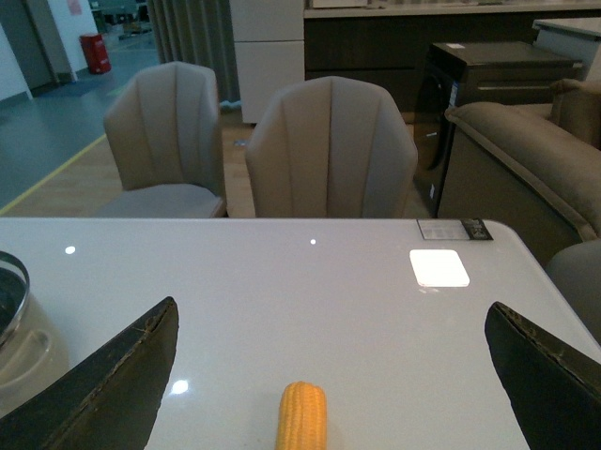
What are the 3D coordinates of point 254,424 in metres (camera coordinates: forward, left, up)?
(0.426, 0.052, -0.224)

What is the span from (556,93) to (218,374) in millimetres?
1619

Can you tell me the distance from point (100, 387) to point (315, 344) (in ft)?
1.61

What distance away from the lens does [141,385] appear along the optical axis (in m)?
0.08

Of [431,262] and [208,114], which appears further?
[208,114]

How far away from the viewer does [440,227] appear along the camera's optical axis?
0.81 meters

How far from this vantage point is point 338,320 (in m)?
0.58

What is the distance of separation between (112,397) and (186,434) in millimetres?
412

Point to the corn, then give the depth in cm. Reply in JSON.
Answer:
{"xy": [300, 414], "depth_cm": 37.5}

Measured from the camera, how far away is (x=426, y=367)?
503 mm

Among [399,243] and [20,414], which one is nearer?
[20,414]

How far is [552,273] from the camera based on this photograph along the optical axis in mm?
687

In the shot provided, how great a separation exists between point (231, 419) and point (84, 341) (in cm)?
26.2

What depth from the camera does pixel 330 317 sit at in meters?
0.58

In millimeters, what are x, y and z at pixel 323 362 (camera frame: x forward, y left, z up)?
(508, -31, -181)

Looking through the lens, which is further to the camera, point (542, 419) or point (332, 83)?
point (332, 83)

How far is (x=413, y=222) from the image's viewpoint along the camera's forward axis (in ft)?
2.77

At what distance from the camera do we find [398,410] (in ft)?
1.46
